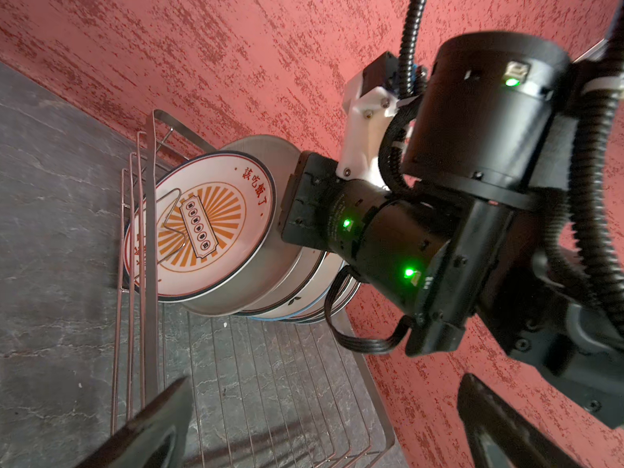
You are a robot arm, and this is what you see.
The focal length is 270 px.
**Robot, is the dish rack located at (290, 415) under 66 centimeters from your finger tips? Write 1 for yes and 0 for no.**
1

